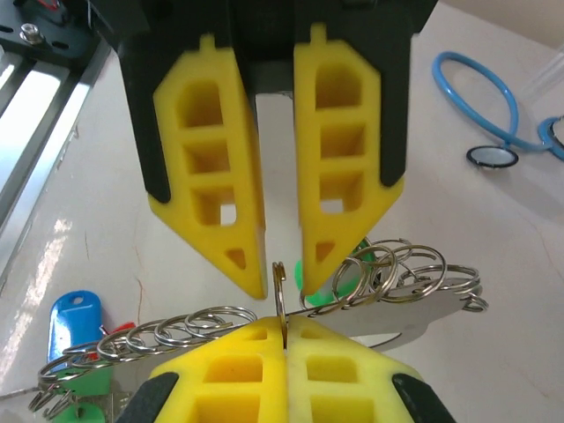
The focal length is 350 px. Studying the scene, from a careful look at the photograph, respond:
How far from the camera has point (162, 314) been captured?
18.9cm

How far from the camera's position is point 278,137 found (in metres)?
0.28

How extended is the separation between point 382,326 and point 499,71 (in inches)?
19.89

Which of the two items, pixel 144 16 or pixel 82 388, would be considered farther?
pixel 82 388

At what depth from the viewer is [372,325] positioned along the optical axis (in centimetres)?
12.8

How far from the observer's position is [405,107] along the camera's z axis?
7.9 cm

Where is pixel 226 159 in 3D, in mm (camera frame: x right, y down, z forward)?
(-14, -13, 88)

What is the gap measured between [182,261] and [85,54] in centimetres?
17.7

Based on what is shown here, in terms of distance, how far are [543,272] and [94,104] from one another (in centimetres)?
39.3

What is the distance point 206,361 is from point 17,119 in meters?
0.23

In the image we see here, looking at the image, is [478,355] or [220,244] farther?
[478,355]

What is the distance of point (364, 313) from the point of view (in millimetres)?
119

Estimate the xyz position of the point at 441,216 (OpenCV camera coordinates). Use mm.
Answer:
(140, 4, 299)

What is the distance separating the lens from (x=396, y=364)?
67 mm

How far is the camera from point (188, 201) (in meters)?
0.08

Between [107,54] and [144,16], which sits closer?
[144,16]

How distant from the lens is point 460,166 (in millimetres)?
343
